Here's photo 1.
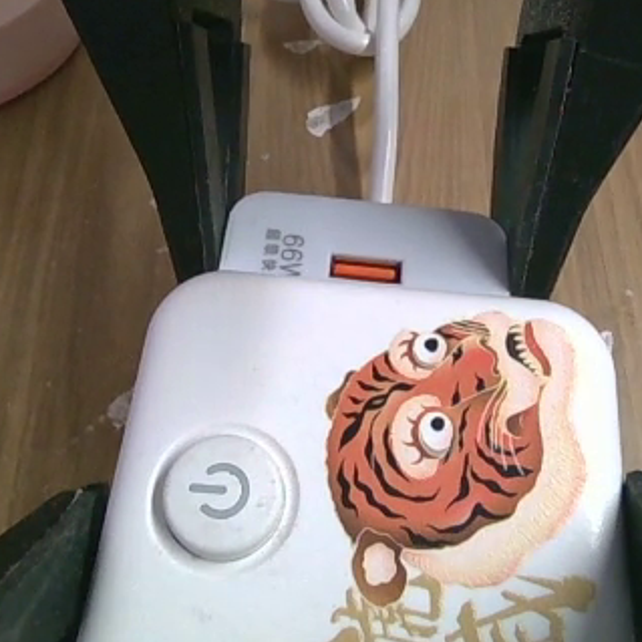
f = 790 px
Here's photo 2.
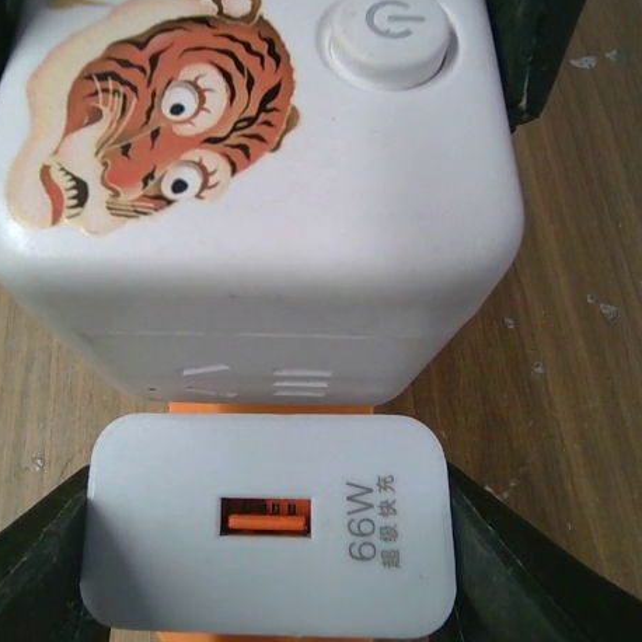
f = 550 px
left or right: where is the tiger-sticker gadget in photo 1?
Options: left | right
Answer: right
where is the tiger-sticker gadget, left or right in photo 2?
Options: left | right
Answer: left
